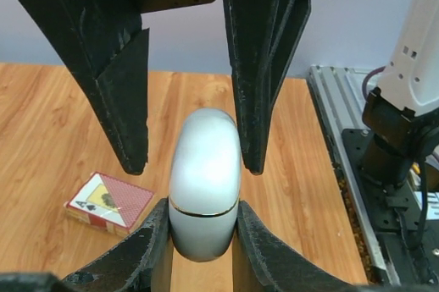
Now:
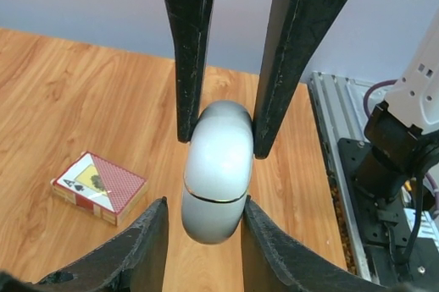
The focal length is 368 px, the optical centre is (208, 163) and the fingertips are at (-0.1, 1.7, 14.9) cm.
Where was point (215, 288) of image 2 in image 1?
[229, 291]
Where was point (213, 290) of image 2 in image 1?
out of view
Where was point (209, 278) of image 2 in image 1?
[224, 282]
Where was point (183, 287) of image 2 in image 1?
out of view
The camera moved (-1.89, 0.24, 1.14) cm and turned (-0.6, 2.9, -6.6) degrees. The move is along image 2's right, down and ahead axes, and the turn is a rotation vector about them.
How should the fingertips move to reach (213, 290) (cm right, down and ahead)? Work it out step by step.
Match in image 1: out of view, so can't triangulate
Depth ≈ 38.8 cm
Right of the camera = (x - centre x) * depth / focal length = (213 - 208) * 38.8 / 368 = 0.5 cm
Down from the camera = (y - centre y) * depth / focal length = (290 - 163) * 38.8 / 368 = 13.4 cm
Offset = (right, down, depth) - fingertips = (0.5, 13.4, 38.8) - (-0.1, 1.7, 14.9) = (0.6, 11.7, 23.9) cm
Between the fingers? no
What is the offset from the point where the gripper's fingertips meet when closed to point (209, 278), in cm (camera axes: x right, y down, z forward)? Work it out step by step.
Match in image 1: (224, 282)
Lens distortion: small
Corrected for the turn = (224, 282) rotated by (0.6, -2.9, 6.6) degrees = (192, 278)
Parallax in x = 192 - 209 = -17 px
Pixels from centre = 192 - 208 = -16 px
Depth = (focal length * move right - pixels from centre * move ahead) / parallax = (368 * (-1.89) - (-16) * 1.14) / (-17) = (-695.52 - (-18.24)) / (-17) = -677.28 / (-17) = 39.8 cm
Right of the camera ≈ 0.2 cm
Down from the camera ≈ 12.6 cm
Offset = (right, down, depth) - fingertips = (0.2, 12.6, 39.8) - (-0.1, 1.7, 14.9) = (0.3, 10.9, 24.9) cm
Between the fingers? no
